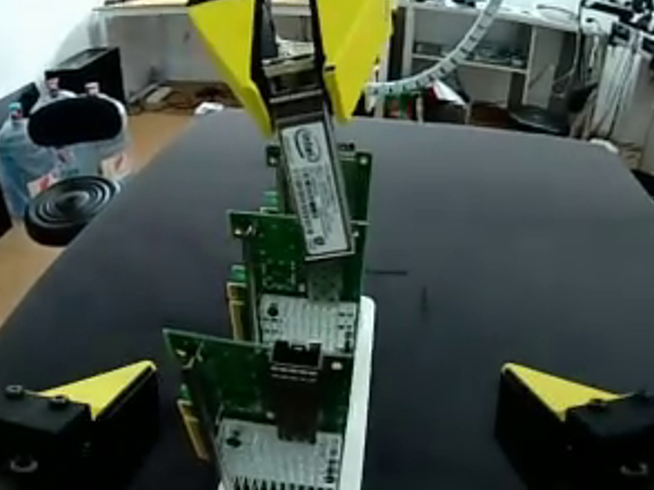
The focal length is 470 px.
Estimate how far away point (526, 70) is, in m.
2.491
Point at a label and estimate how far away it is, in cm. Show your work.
Location: (308, 154)
Edges: (300, 124), (328, 255)
Apparent size = sqrt((328 - 300)**2 + (255 - 124)**2) = 134 px
Actual size ~ 3.7 cm
Distance = focal length * actual size / apparent size = 470 * 3.7 / 134 = 13.0 cm
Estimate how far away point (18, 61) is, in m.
1.961
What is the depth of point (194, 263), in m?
0.415
